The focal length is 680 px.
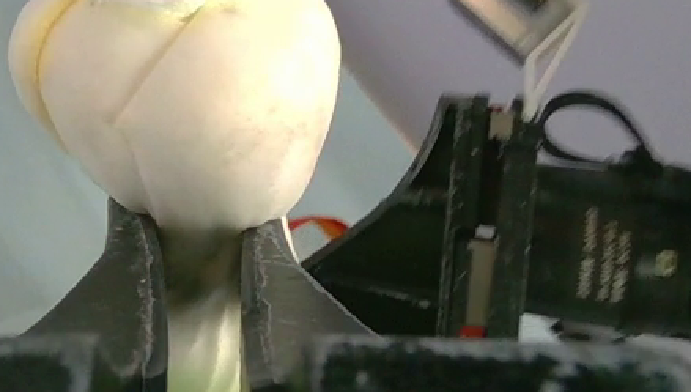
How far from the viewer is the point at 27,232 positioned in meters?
0.485

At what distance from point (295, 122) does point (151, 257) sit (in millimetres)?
33

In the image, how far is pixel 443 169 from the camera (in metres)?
0.257

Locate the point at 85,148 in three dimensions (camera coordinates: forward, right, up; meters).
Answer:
(0.115, -0.047, 0.008)

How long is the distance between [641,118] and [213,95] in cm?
64.9

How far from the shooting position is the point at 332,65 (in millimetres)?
124

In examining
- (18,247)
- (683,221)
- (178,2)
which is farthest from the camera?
(18,247)

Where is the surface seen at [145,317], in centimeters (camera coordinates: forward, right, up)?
(8.3, -2.5, -1.5)

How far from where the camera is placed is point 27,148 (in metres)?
0.520

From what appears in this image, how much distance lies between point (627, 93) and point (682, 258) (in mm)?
481

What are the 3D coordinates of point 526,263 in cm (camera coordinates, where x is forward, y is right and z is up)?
(23.8, 5.7, -2.1)

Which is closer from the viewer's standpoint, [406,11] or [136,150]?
[136,150]

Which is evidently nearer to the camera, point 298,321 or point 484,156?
point 298,321

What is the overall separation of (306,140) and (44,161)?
1.544ft

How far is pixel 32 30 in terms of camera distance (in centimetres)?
11.2

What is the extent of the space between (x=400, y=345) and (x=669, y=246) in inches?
9.02

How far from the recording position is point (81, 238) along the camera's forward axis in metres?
0.507

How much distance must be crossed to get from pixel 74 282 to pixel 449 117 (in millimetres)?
347

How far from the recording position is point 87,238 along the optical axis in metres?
0.510

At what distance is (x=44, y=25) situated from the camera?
11.1 cm

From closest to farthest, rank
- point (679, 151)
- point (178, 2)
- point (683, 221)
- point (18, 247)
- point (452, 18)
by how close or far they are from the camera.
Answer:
point (178, 2) < point (683, 221) < point (18, 247) < point (679, 151) < point (452, 18)

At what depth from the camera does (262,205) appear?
0.383ft

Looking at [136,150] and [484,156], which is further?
[484,156]
